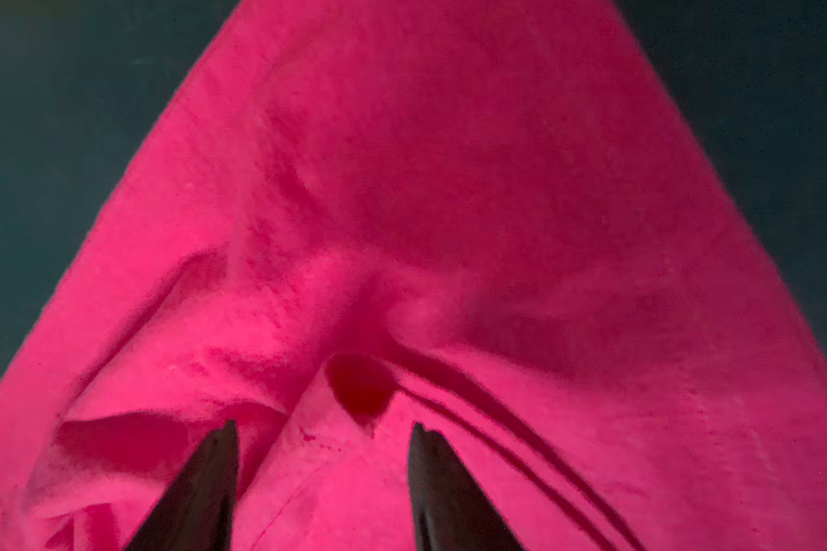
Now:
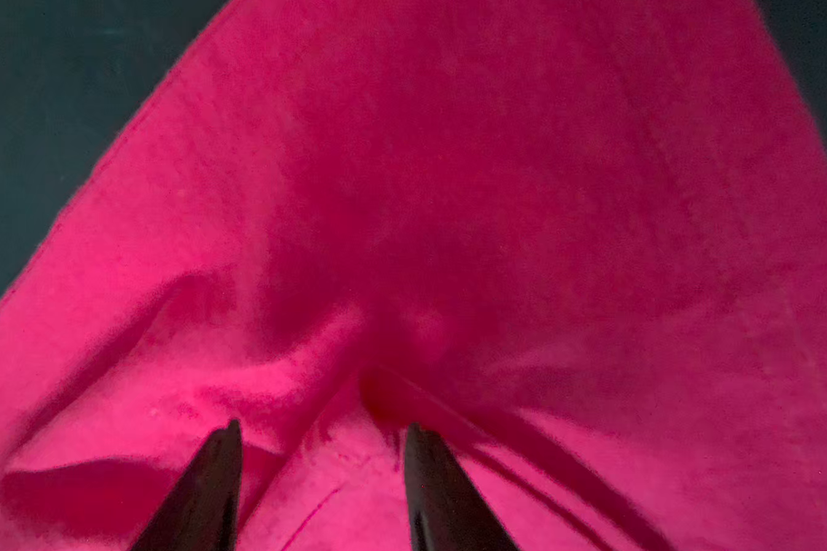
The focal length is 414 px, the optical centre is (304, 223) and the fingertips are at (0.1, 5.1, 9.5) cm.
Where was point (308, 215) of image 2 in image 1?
[278, 200]
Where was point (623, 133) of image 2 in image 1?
[520, 121]
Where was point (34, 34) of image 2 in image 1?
[85, 67]
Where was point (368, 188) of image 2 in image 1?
[325, 175]
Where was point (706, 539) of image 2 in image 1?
[624, 483]
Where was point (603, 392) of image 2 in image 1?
[523, 344]
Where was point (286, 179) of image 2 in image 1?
[260, 171]
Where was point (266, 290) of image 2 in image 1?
[248, 261]
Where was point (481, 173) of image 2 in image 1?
[411, 160]
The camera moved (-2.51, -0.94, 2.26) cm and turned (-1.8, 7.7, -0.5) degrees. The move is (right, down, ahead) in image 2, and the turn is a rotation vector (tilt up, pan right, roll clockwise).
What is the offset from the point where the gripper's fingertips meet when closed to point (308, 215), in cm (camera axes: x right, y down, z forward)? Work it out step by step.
In image 1: (278, 200)
Lens distortion: small
Corrected for the turn = (278, 200) rotated by (1.8, -7.7, 0.5) degrees = (221, 186)
Shift in x = 221 - 308 = -87 px
Pixels from centre = 221 - 304 = -83 px
Depth = (focal length * move right - pixels from centre * move ahead) / shift = (414 * (-2.51) - (-83) * 2.26) / (-87) = (-1039.14 - (-187.58)) / (-87) = -851.56 / (-87) = 9.8 cm
Right of the camera = (x - centre x) * depth / focal length = (308 - 304) * 9.8 / 414 = 0.1 cm
Down from the camera = (y - centre y) * depth / focal length = (215 - 223) * 9.8 / 414 = -0.2 cm
Offset = (right, down, depth) - fingertips = (0.1, -0.2, 9.8) - (0.1, 5.1, 9.5) = (0.0, -5.3, 0.3) cm
Between the fingers? no
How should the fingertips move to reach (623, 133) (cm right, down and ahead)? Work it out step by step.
In image 1: (520, 121)
Lens distortion: small
Corrected for the turn = (520, 121) rotated by (1.8, -7.7, 0.5) degrees = (456, 115)
Shift in x = 456 - 623 = -167 px
Pixels from centre = 456 - 304 = 152 px
Depth = (focal length * move right - pixels from centre * move ahead) / shift = (414 * (-2.51) - 152 * 2.26) / (-167) = (-1039.14 - 343.52) / (-167) = -1382.66 / (-167) = 8.3 cm
Right of the camera = (x - centre x) * depth / focal length = (623 - 304) * 8.3 / 414 = 6.4 cm
Down from the camera = (y - centre y) * depth / focal length = (133 - 223) * 8.3 / 414 = -1.8 cm
Offset = (right, down, depth) - fingertips = (6.4, -1.8, 8.3) - (0.1, 5.1, 9.5) = (6.3, -6.9, -1.2) cm
Between the fingers? no
